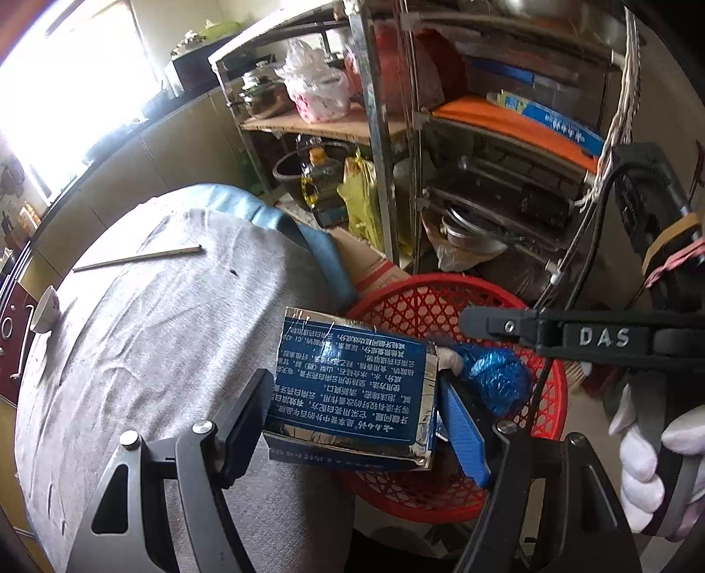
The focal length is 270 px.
depth reading for the surface at [541, 276] - 57.7 centimetres.
further back: the surface at [383, 106] or the surface at [313, 158] - The surface at [313, 158].
nearer item, the surface at [413, 83] vs the surface at [315, 296] - The surface at [315, 296].
